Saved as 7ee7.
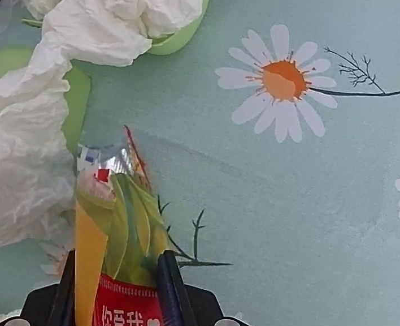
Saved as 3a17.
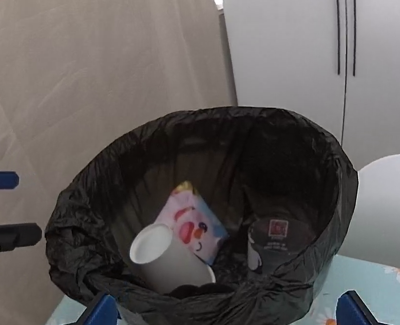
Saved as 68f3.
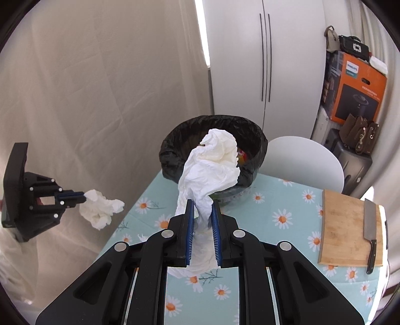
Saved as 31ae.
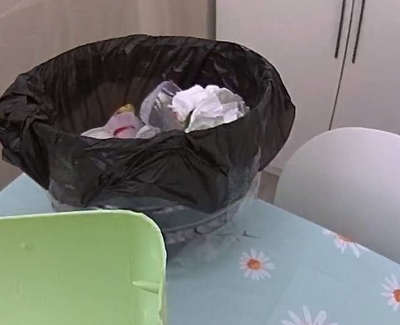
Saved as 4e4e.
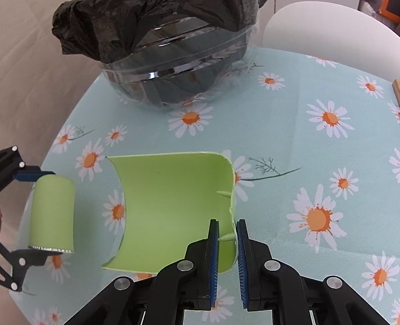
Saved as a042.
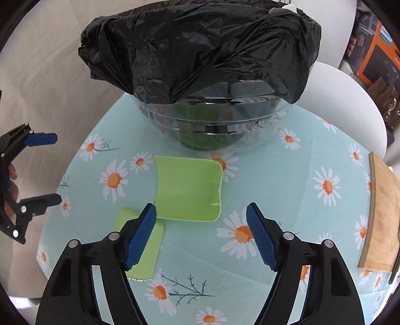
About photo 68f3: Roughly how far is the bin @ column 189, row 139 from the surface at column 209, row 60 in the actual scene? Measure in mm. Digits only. 1056
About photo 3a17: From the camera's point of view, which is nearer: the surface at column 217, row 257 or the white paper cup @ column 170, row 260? white paper cup @ column 170, row 260
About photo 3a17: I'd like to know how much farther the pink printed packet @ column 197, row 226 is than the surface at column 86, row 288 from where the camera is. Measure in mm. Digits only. 169
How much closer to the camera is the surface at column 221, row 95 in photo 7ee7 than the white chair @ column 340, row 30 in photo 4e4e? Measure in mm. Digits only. 133
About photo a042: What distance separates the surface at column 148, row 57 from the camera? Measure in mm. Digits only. 73
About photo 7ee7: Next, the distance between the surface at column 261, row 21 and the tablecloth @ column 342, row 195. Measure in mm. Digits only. 97
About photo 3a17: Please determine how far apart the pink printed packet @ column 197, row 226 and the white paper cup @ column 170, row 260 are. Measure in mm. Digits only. 78
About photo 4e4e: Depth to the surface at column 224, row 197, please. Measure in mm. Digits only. 127
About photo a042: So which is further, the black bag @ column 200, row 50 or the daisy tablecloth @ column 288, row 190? daisy tablecloth
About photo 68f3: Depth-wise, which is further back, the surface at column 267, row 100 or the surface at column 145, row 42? surface at column 267, row 100
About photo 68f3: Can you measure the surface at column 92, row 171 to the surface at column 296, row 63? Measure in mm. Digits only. 1438
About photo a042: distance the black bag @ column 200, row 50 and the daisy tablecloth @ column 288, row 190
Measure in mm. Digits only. 195
